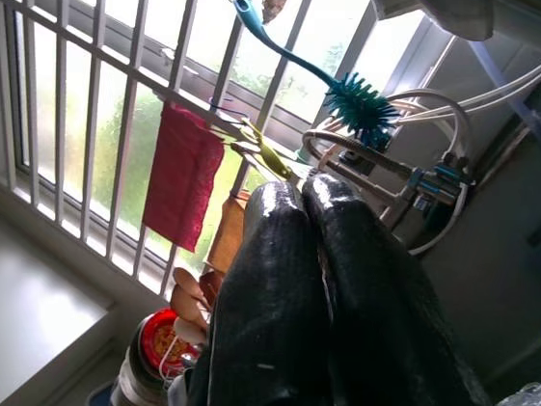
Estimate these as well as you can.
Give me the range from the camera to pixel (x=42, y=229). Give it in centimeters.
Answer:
approx. 102.2 centimeters
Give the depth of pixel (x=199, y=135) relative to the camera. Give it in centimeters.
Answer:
approx. 74.0 centimeters
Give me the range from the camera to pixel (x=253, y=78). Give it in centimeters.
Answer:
approx. 69.9 centimeters
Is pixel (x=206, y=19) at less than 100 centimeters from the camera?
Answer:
yes
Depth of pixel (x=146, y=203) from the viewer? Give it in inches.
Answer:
approx. 33.8 inches
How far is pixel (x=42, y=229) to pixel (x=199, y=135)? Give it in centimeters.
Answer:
approx. 58.9 centimeters
